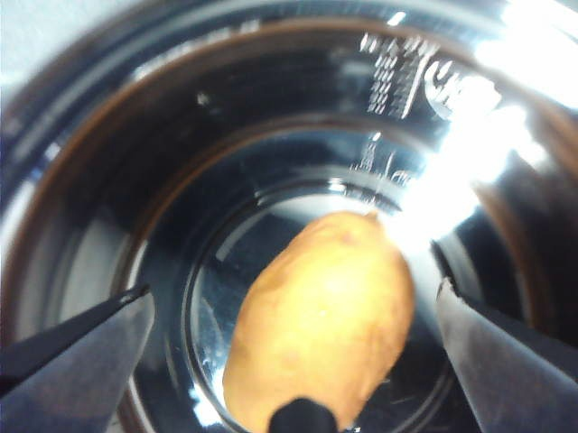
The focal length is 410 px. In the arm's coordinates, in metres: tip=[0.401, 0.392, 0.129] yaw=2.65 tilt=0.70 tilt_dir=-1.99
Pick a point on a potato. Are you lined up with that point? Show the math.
Potato: at (320, 315)
Where the gripper would land if lowered vertically: (296, 295)
Error right in the image: about 0.008 m
Error up in the image: about -0.006 m
Image right, in the arm's axes = (cos(yaw), sin(yaw)) = (cos(2.65), sin(2.65)) = (-0.882, 0.472)
Image up, in the arm's axes = (-sin(yaw), cos(yaw)) = (-0.472, -0.882)
Move = error right * image right + error up * image up = 0.008 * (-0.882, 0.472) + (-0.006) * (-0.472, -0.882) = (-0.004, 0.009) m
New position = tip + move = (0.401, 0.392) + (-0.004, 0.009) = (0.397, 0.401) m
Length of the move = sqrt((-0.004)^2 + 0.009^2) = 0.010 m
Lined up (within 0.02 m)? 0.010 < 0.02, so yes
